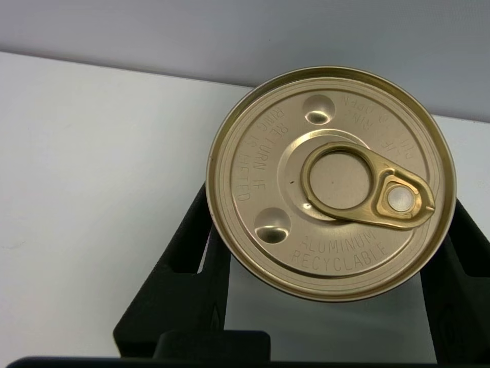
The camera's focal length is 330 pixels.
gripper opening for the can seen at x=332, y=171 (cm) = 7
